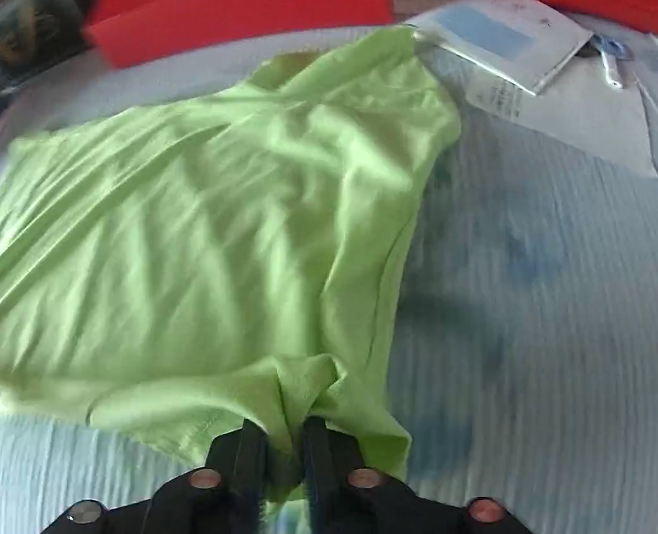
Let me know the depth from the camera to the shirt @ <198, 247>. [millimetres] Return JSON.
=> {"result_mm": 275}
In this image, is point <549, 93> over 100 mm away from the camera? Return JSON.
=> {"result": true}
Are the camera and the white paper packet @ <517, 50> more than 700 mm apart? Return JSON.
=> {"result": false}
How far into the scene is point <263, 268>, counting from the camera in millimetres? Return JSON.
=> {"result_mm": 260}
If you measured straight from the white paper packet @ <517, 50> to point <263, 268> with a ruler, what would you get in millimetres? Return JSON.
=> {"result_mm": 347}
